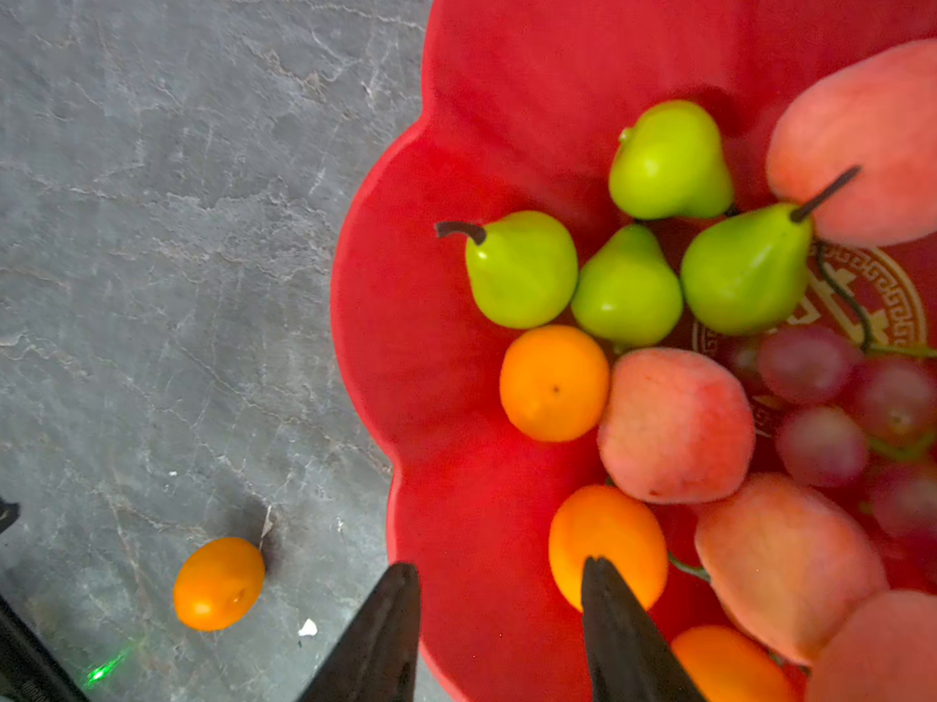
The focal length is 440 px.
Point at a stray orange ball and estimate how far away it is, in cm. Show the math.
Pixel: (605, 523)
Endpoints: (549, 547), (666, 546)
Span in the image = sqrt((666 - 549)**2 + (547 - 546)**2) = 117 px
Physical span ~ 3.1 cm
Distance from the camera = focal length * physical span / span in the image = 440 * 3.1 / 117 = 11.7 cm
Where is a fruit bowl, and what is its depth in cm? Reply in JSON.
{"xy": [570, 36], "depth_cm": 11.8}
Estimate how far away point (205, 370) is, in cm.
20.6
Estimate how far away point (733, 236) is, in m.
0.110
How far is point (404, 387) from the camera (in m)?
0.127
